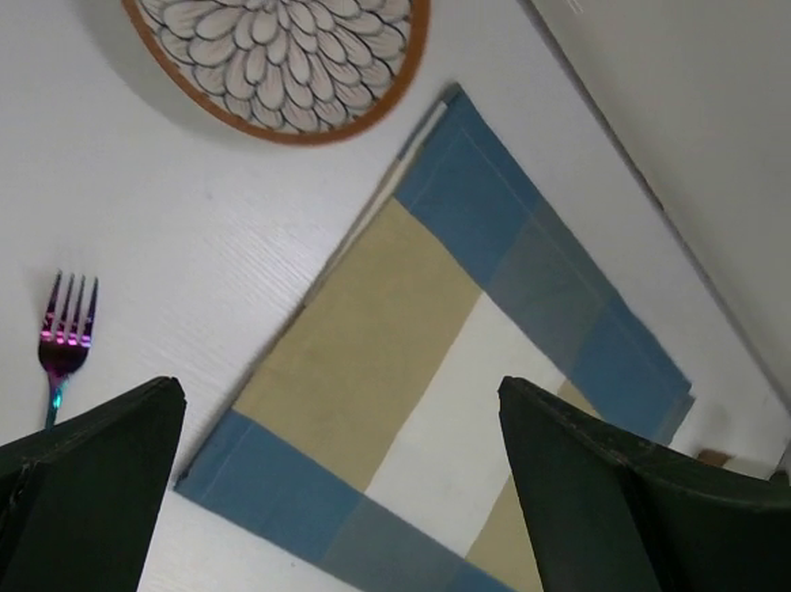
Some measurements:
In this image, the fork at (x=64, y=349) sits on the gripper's left.
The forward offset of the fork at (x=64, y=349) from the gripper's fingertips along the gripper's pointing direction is 11 centimeters.
